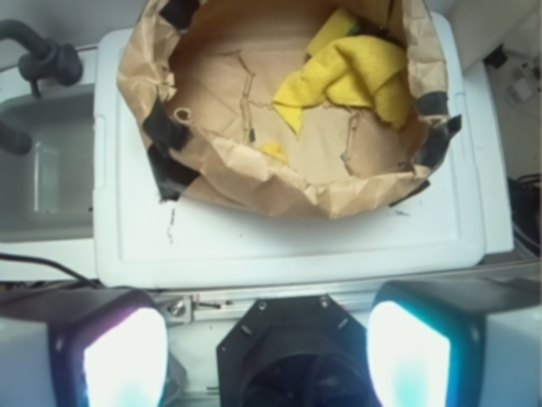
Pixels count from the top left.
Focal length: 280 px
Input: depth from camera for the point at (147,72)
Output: 8.2 in.
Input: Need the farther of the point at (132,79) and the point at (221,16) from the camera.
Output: The point at (221,16).
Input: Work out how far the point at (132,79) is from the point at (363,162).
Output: 9.0 in.
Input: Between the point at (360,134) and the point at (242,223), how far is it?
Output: 6.2 in.
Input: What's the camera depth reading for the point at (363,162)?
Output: 11.4 in.
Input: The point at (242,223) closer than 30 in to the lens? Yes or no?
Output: Yes.
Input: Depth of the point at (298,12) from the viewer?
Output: 12.0 in.
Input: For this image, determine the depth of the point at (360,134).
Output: 11.5 in.
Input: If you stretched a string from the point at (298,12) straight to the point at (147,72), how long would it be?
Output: 7.9 in.
